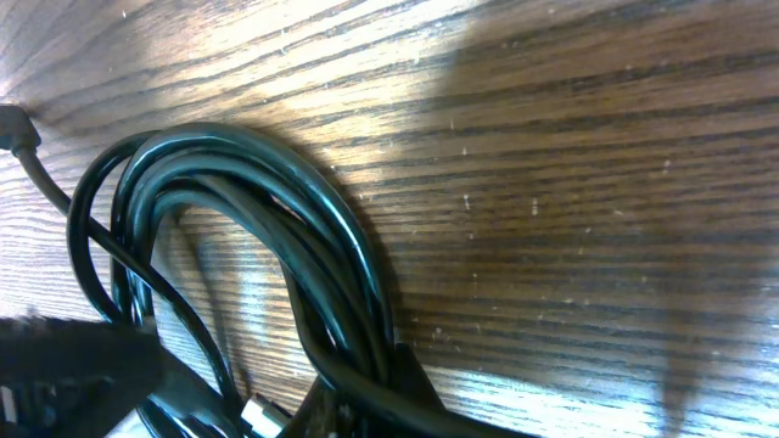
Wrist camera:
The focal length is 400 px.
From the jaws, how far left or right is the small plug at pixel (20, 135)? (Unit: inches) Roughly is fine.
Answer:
Should be 5in left.
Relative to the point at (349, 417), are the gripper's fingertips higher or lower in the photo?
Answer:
The gripper's fingertips are higher in the photo.
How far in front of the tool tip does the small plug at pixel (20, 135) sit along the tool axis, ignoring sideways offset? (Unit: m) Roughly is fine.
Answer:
0.07m along the approach axis.
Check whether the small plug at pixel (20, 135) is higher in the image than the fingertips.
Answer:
Yes.
